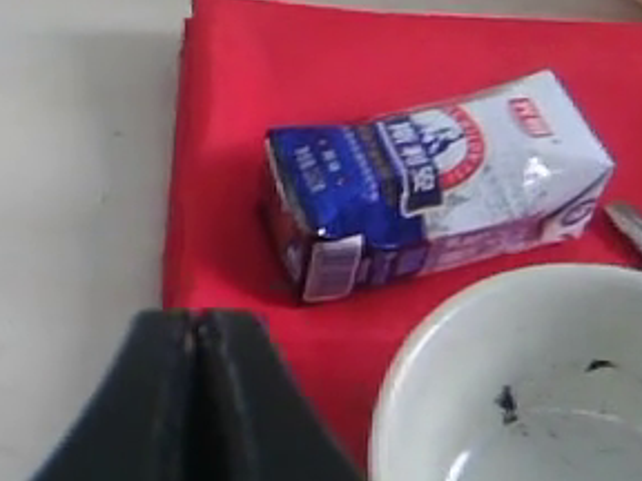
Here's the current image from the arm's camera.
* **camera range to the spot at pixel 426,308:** 369 millimeters
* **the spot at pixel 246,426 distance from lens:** 93 millimeters
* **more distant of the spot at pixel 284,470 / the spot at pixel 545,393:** The spot at pixel 545,393
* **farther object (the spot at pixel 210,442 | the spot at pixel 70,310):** The spot at pixel 70,310
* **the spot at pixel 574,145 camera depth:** 360 millimeters
